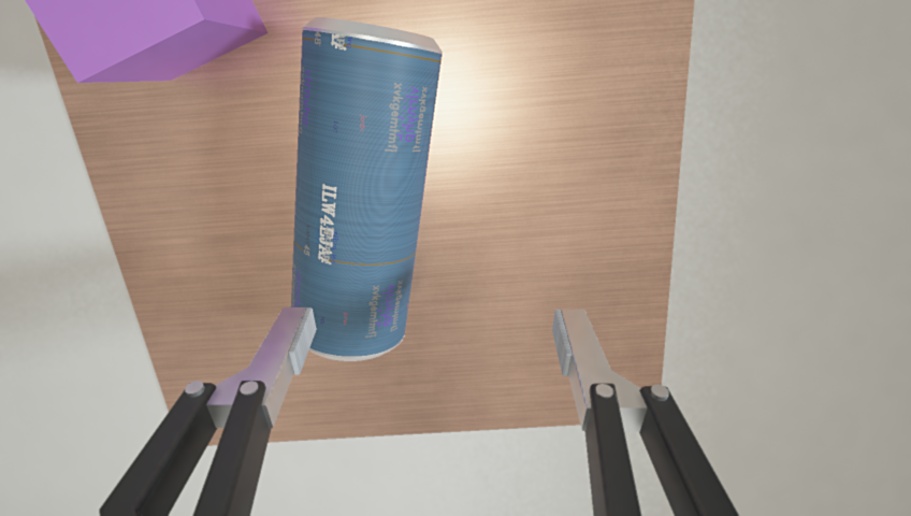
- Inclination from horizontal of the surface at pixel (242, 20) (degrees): 90
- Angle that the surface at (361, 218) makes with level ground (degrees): 12
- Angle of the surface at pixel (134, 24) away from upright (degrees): 90
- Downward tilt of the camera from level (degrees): 69
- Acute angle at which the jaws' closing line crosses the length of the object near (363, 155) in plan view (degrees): 81
